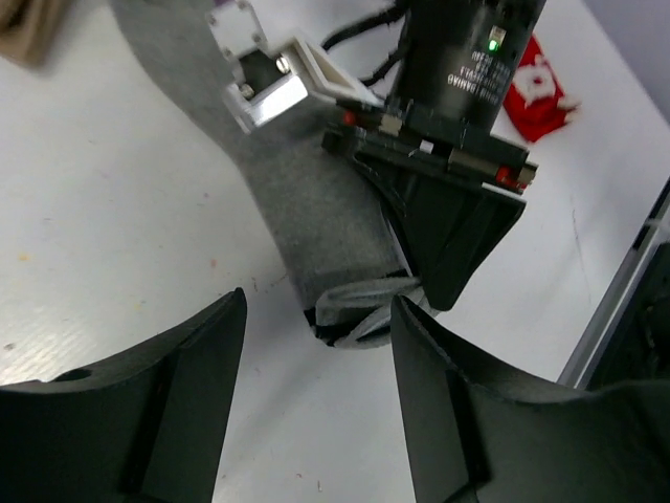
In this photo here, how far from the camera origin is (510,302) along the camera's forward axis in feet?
1.070

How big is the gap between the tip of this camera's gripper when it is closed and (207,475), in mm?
64

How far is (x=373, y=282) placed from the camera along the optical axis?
0.837 feet

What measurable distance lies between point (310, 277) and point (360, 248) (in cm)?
4.2

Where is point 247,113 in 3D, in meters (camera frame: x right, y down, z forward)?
(-0.038, -0.063, 0.183)

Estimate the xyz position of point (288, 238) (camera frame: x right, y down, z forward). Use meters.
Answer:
(-0.029, -0.010, 0.261)

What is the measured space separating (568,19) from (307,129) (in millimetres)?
356

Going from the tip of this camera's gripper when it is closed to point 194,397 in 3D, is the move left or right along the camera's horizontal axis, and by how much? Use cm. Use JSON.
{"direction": "left", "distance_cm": 2.7}

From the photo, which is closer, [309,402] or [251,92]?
[251,92]

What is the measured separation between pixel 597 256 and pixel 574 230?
36 mm

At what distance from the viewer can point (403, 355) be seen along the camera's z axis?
0.392 ft

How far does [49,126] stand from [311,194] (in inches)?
5.98

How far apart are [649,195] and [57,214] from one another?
535mm

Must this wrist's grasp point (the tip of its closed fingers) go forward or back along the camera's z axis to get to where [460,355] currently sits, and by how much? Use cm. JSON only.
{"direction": "back", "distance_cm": 5.9}

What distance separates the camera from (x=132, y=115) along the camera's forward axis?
0.778 feet

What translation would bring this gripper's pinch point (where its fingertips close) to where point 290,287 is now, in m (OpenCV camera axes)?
(-0.021, 0.003, 0.106)

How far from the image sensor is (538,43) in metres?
0.398

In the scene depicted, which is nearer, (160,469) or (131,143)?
(160,469)

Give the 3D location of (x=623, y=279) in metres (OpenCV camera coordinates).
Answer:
(0.279, 0.024, 0.390)

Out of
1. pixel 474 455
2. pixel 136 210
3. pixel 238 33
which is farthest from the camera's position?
pixel 136 210

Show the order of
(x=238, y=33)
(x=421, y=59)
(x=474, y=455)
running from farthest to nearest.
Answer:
1. (x=421, y=59)
2. (x=238, y=33)
3. (x=474, y=455)

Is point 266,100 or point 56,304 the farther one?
point 56,304

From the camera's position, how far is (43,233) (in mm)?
208

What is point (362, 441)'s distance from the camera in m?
0.255

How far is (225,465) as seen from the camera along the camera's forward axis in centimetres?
22.2

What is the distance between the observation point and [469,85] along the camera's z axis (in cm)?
18.8

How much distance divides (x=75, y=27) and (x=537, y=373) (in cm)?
39.4
